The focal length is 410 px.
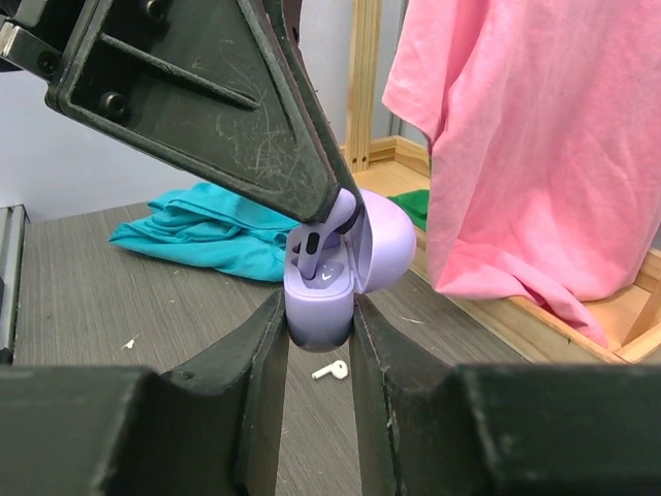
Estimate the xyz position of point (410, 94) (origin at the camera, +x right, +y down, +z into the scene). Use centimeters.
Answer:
(6.2, -11.5, 29.5)

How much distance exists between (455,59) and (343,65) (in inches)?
20.35

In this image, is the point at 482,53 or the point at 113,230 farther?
the point at 113,230

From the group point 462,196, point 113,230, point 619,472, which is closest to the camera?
point 619,472

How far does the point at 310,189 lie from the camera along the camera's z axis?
4.13 inches

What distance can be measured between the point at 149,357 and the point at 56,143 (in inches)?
16.54

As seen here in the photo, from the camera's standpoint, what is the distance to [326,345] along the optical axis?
0.396 feet

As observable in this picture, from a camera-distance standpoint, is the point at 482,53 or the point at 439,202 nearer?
the point at 482,53

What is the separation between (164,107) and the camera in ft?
0.379

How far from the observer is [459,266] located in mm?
415

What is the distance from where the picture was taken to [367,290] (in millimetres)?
114

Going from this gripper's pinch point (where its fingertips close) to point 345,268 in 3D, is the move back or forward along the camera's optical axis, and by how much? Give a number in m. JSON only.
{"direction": "back", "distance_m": 0.030}

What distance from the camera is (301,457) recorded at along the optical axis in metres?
0.309

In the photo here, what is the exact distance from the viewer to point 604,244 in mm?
441

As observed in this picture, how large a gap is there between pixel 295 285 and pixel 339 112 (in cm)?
75.7

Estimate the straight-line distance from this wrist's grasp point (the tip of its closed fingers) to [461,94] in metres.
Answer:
0.229

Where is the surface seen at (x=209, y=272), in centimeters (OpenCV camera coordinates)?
(-14.3, 2.4, 50.1)

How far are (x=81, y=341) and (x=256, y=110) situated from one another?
0.388m

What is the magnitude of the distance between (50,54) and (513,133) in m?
0.376

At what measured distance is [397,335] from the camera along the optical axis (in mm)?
100

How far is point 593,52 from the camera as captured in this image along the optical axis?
0.355 m

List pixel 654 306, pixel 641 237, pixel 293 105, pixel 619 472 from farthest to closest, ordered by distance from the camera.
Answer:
1. pixel 641 237
2. pixel 654 306
3. pixel 293 105
4. pixel 619 472

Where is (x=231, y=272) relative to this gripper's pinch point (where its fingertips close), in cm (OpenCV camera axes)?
(-10.8, 0.6, 33.3)

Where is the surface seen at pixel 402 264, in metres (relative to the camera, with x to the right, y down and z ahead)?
(0.022, 0.003, 0.113)

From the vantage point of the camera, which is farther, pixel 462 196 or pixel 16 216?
pixel 16 216

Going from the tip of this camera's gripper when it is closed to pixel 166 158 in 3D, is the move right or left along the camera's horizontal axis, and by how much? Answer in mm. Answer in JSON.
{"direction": "left", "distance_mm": 41}

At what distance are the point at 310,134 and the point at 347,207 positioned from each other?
21 millimetres
